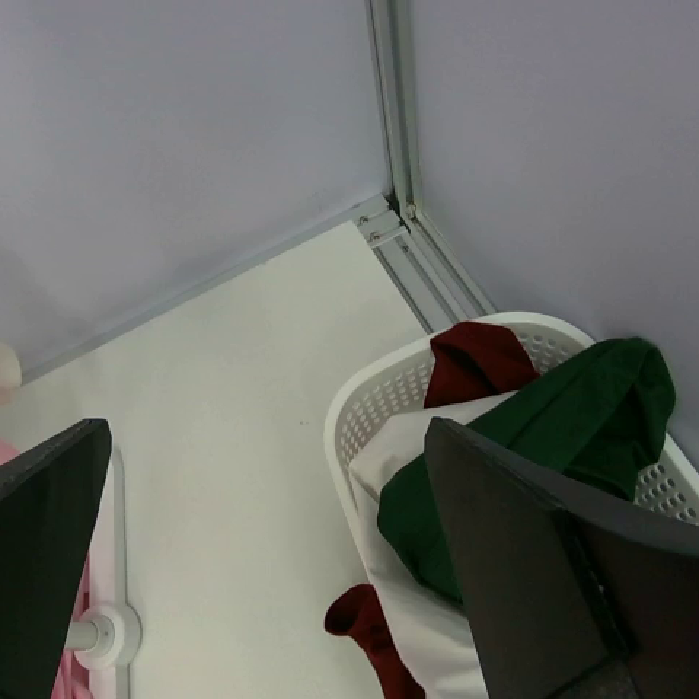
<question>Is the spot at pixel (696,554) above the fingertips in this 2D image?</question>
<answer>no</answer>
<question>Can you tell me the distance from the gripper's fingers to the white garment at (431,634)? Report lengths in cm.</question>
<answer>29.8 centimetres</answer>
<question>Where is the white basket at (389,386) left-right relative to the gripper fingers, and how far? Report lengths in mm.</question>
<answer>110 millimetres to the right</answer>
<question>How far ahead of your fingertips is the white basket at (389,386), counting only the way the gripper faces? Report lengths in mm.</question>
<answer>231 millimetres</answer>
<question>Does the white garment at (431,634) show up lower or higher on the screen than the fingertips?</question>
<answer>lower</answer>
